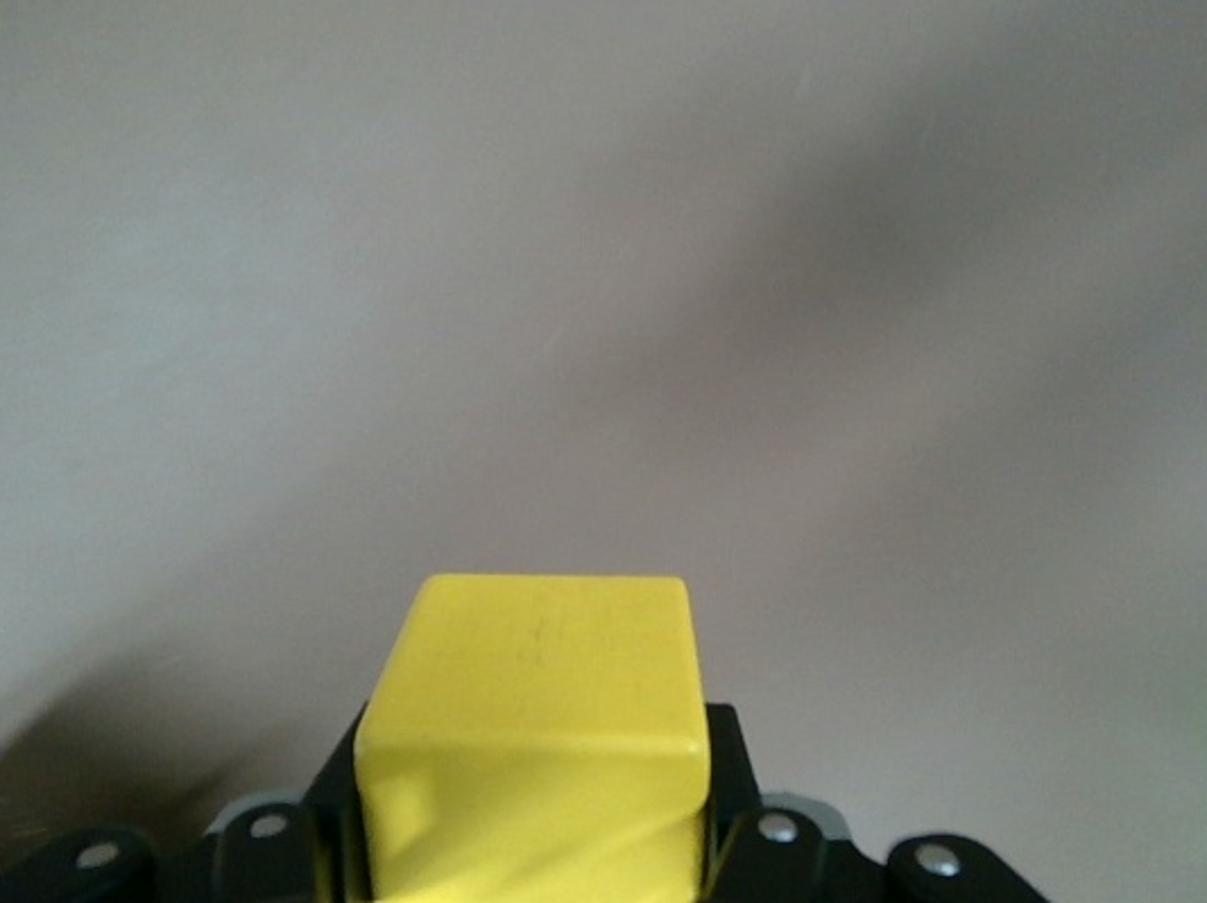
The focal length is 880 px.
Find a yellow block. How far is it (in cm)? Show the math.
Pixel: (533, 734)
Edges: (358, 774), (707, 774)
Apparent span = 707 - 358 = 349 px
Actual span: about 4.9 cm
Depth = focal length * actual span / apparent span = 880 * 4.9 / 349 = 12.4 cm
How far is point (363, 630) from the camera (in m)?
0.48
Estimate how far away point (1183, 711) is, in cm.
55.5
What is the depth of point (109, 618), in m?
0.47
